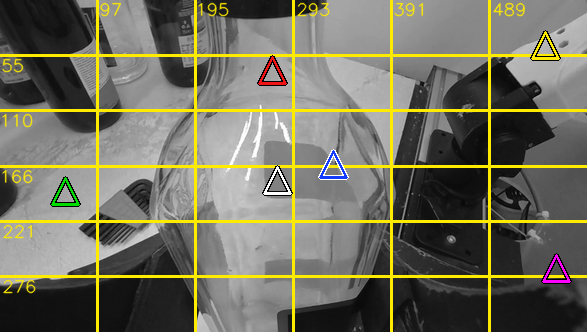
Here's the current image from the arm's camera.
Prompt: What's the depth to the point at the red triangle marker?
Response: 7.5cm

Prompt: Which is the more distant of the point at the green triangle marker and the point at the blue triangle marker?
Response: The point at the green triangle marker

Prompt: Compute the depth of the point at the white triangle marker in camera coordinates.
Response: 7.3cm

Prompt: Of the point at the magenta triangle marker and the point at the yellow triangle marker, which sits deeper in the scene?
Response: The point at the magenta triangle marker

